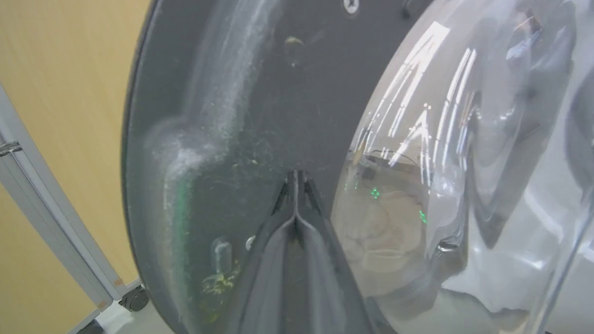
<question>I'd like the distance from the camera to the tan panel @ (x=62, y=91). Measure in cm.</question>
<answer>34cm</answer>
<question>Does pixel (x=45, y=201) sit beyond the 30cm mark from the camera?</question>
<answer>yes</answer>
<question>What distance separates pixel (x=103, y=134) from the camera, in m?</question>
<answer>0.40m</answer>
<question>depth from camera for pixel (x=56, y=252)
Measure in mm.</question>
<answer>424mm</answer>
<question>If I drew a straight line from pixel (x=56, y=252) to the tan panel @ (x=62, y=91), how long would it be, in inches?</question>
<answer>12in</answer>
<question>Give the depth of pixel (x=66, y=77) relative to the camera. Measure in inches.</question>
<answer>13in</answer>
